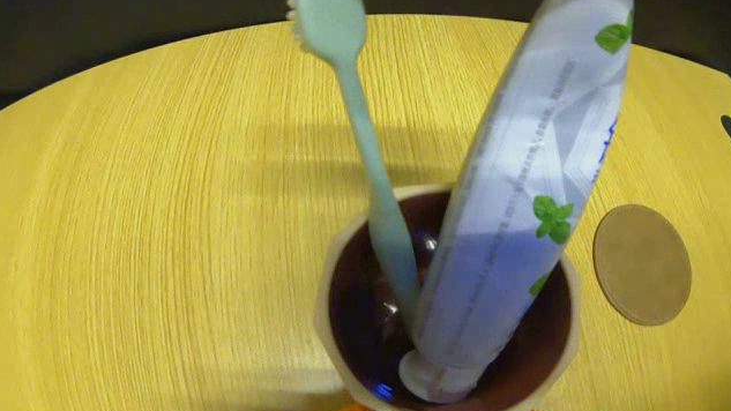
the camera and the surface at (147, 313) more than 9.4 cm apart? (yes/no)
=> Yes
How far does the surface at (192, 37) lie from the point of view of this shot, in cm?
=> Approximately 30.7 cm.
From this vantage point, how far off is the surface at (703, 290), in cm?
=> Roughly 20.1 cm from the viewpoint.
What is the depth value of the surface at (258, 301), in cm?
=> Somewhere near 20.2 cm.
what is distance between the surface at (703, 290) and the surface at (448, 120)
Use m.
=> About 0.267 m apart.
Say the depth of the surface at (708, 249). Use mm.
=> It's roughly 214 mm from the lens.
